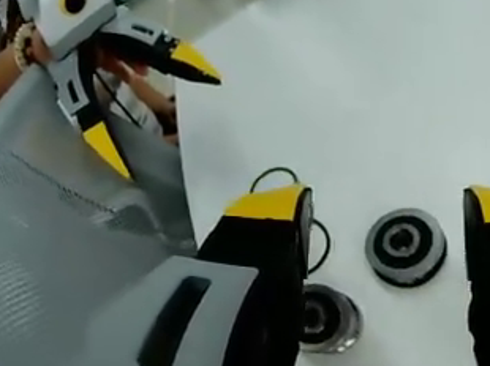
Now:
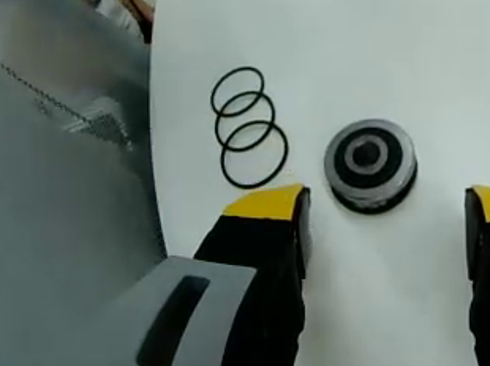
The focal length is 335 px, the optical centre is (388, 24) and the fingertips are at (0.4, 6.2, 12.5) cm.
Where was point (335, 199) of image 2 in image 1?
[378, 278]
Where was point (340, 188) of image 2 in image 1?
[381, 269]
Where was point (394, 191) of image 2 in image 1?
[428, 267]
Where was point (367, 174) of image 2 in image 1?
[403, 256]
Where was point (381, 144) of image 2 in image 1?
[413, 230]
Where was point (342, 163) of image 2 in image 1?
[380, 249]
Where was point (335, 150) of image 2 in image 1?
[374, 238]
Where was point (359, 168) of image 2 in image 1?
[396, 251]
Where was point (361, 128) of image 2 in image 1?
[394, 217]
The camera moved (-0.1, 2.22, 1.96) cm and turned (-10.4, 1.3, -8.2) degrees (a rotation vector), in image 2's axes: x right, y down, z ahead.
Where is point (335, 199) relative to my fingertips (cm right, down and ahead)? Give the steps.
In image 1: (378, 278)
Lens distortion: too large to triangulate
Depth by eye ≈ 14.3 cm
Right of the camera ≈ -2.5 cm
Down from the camera ≈ 8.4 cm
From the fingertips = (right, down, depth) - fingertips = (-2.5, 8.4, 14.3) - (0.4, 6.2, 12.5) = (-2.9, 2.2, 1.8) cm
Between the fingers? no
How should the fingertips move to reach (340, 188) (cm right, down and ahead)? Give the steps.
In image 1: (381, 269)
Lens distortion: too large to triangulate
Depth by eye ≈ 13.1 cm
Right of the camera ≈ -2.0 cm
Down from the camera ≈ 7.1 cm
From the fingertips = (right, down, depth) - fingertips = (-2.0, 7.1, 13.1) - (0.4, 6.2, 12.5) = (-2.4, 0.9, 0.6) cm
Between the fingers? maybe
